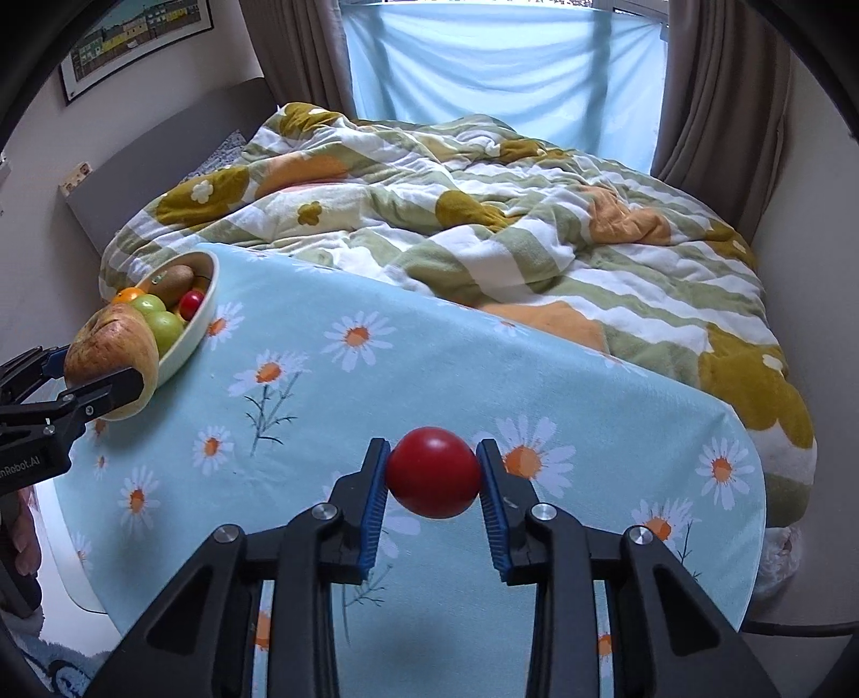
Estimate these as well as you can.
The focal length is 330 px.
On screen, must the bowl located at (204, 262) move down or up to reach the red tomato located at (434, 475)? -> down
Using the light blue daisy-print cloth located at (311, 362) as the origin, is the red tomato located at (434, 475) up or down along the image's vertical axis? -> down
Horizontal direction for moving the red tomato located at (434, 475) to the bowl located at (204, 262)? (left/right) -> left
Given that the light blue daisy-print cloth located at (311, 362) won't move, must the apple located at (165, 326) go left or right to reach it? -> right
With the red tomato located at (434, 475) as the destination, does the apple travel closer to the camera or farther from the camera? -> closer
